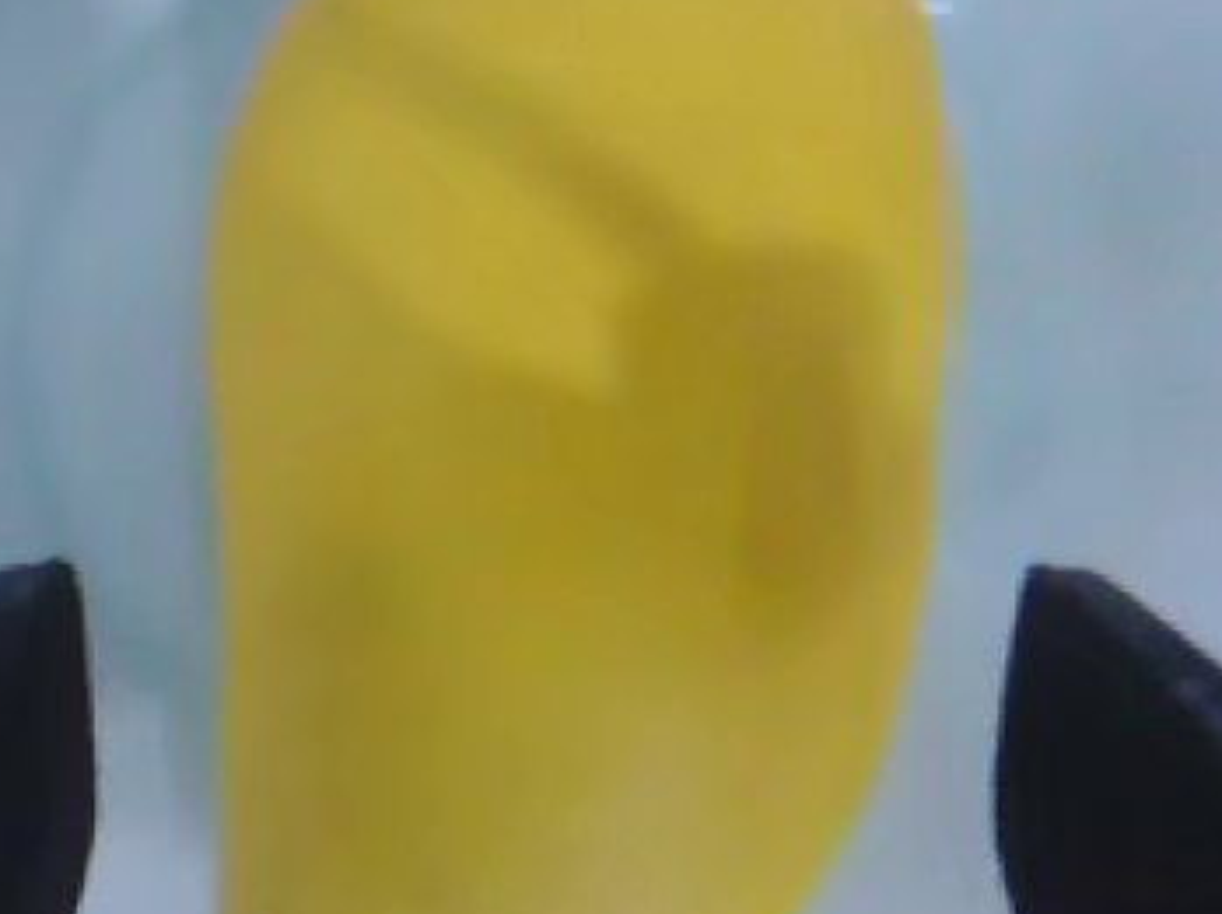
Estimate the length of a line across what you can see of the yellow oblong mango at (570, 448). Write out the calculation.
Real span ≈ 6.4 cm
Edges: (211, 448), (936, 448)
Span in pixels = 936 − 211 = 725 px
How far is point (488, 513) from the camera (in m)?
0.13
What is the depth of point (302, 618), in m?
0.14
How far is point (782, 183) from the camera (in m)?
0.14
